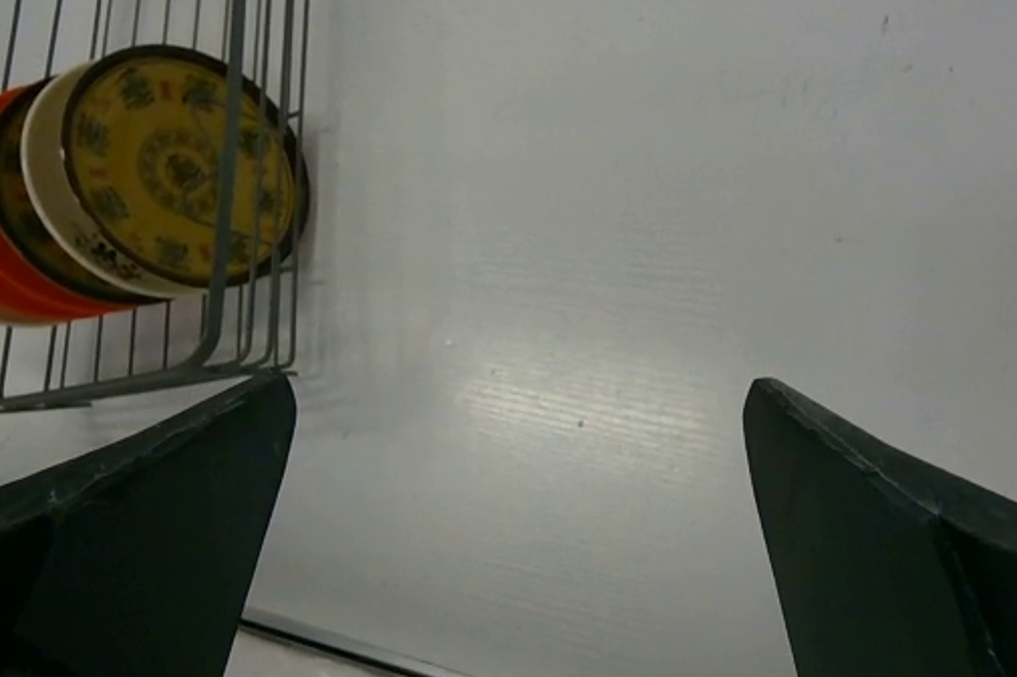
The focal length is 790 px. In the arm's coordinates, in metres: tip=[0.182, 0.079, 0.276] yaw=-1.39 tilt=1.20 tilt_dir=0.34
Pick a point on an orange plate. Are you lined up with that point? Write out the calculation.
Orange plate: at (15, 273)
Spot straight below the gripper: (728, 495)
Gap right in the image ~ -0.367 m
Gap up in the image ~ 0.121 m
Image right, in the arm's axes = (cos(yaw), sin(yaw)) = (cos(-1.39), sin(-1.39)) = (0.180, -0.984)
Image up, in the arm's axes = (-sin(yaw), cos(yaw)) = (0.984, 0.180)
Move = gap right * image right + gap up * image up = -0.367 * (0.180, -0.984) + 0.121 * (0.984, 0.180) = (0.053, 0.383) m
Goal = tip + move = (0.182, 0.079) + (0.053, 0.383) = (0.235, 0.462) m
Distance to move = sqrt(0.053**2 + 0.383**2) = 0.387 m
Lined up (within 0.02 m)? 0.387 >= 0.02, so no
